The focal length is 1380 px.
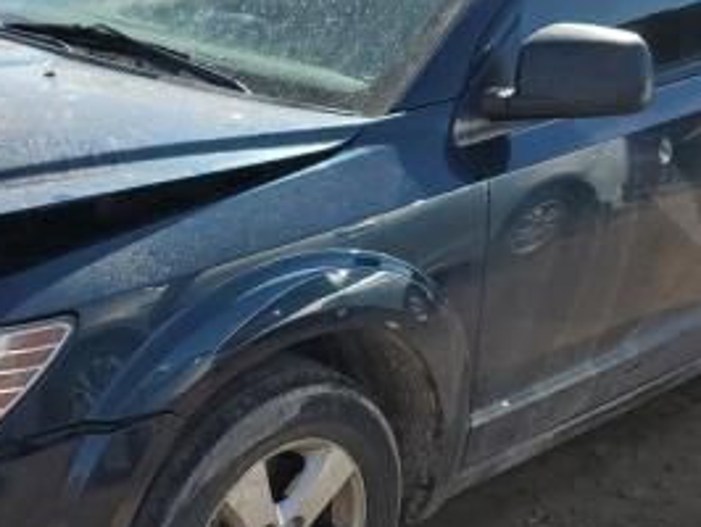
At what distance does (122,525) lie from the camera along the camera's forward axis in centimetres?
234

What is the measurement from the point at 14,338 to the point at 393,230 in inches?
34.1

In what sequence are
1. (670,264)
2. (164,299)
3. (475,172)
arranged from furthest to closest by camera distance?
1. (670,264)
2. (475,172)
3. (164,299)

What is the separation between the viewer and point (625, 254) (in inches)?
135

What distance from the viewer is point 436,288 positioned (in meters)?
2.86

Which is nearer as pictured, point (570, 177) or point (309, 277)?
point (309, 277)

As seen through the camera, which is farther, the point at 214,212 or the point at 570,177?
the point at 570,177

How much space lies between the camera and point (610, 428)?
175 inches

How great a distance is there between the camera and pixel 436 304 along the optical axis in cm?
286

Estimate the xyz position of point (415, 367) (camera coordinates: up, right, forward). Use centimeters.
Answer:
(-22, 13, 288)

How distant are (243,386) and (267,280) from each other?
0.20 meters

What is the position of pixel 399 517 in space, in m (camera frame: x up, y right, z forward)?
(-0.56, 0.11, 3.07)

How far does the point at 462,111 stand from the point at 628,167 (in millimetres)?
607

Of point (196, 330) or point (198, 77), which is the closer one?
point (196, 330)

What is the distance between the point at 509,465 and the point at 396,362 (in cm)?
64

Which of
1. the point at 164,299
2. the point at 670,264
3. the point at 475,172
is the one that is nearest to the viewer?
the point at 164,299

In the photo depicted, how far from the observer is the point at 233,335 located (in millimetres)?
2413

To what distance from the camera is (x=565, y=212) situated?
3.18 metres

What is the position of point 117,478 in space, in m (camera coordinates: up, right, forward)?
(-0.36, -0.39, 2.29)

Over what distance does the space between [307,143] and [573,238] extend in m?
0.81

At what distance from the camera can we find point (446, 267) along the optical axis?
289cm

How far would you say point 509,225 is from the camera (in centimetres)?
303

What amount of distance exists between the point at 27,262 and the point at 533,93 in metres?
1.15
